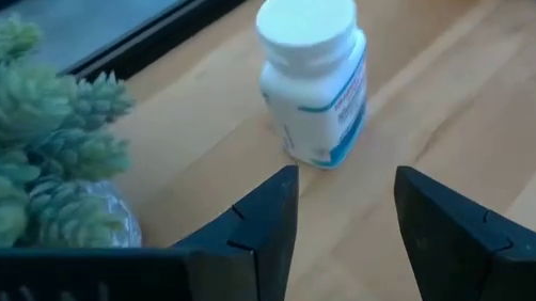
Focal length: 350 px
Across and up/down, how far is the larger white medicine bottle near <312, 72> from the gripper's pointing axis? left 1.1 cm; up 2.9 cm
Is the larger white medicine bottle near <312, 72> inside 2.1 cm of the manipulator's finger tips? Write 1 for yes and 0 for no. 0
